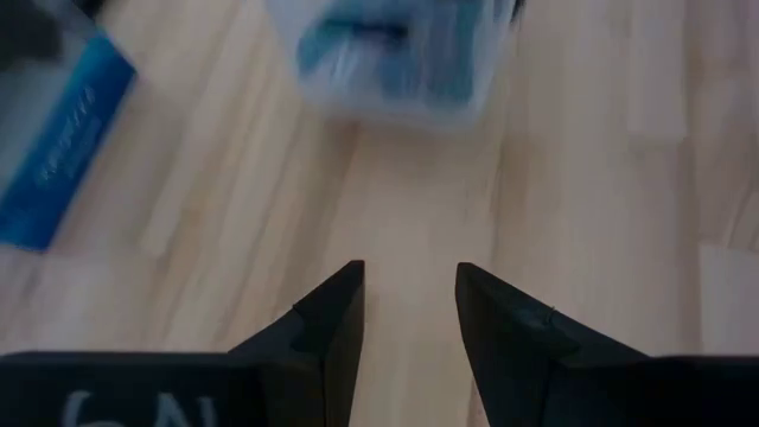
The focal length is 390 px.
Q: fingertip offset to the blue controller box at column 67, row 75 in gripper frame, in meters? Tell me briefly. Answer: Shift 0.242 m left, 0.058 m up and 0.200 m forward.
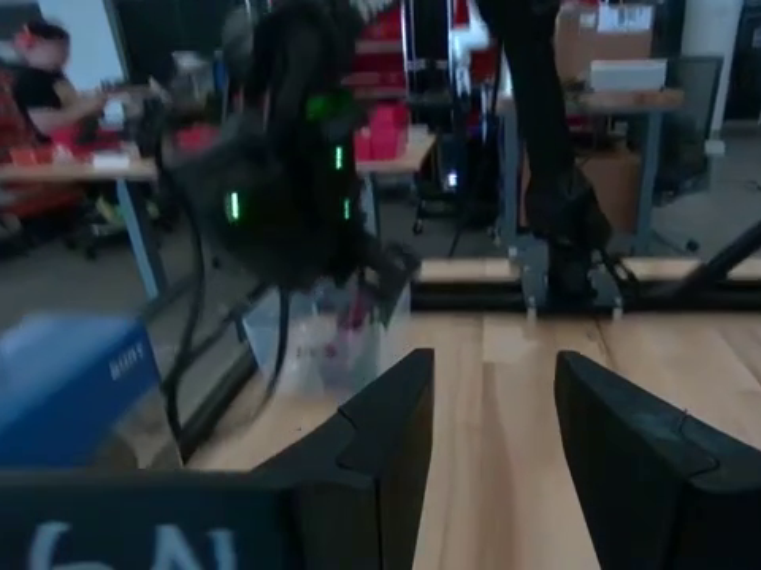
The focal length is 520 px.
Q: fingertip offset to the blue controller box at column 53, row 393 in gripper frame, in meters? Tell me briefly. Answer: Shift 0.185 m left, 0.062 m down and 0.093 m forward.
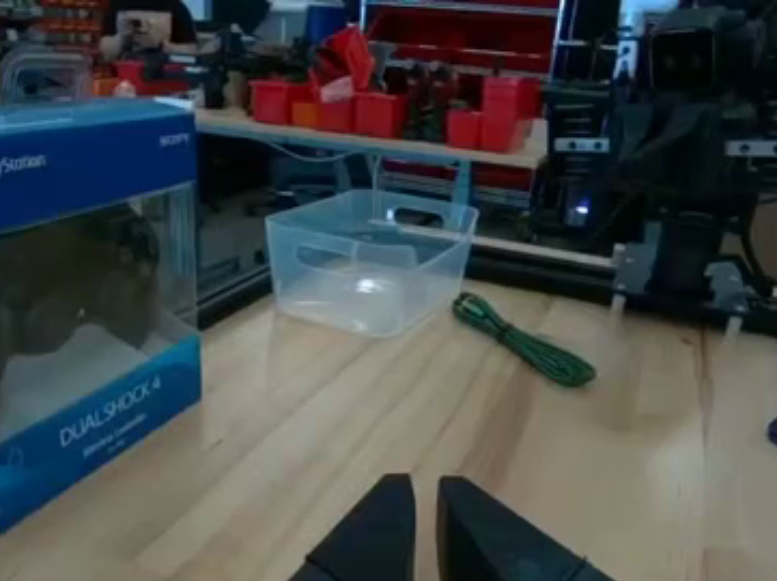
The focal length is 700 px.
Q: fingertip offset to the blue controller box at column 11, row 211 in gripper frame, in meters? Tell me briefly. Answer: Shift 0.164 m left, 0.028 m up and 0.204 m forward.
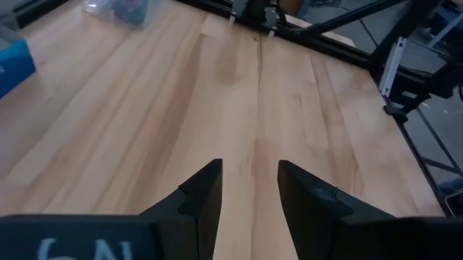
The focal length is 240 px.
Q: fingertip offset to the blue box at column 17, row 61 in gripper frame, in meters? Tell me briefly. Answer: Shift 0.271 m left, 0.040 m up and 0.194 m forward.
